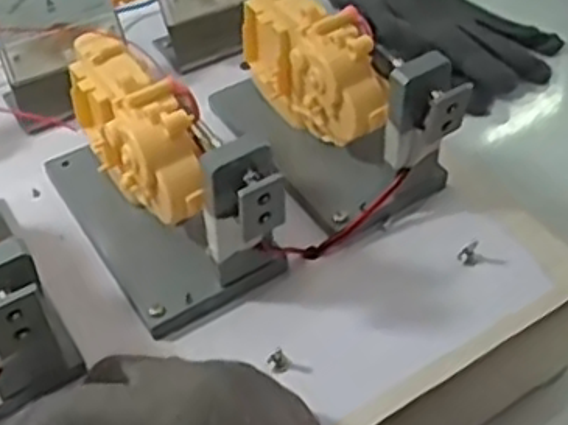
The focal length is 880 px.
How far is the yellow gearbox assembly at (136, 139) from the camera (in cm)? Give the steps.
Endpoints: (93, 30), (188, 219)
Actual span ~ 9.5 cm
Apparent span = sqrt((188 - 93)**2 + (219 - 30)**2) = 212 px
Depth = focal length * actual span / apparent span = 880 * 9.5 / 212 = 39.4 cm
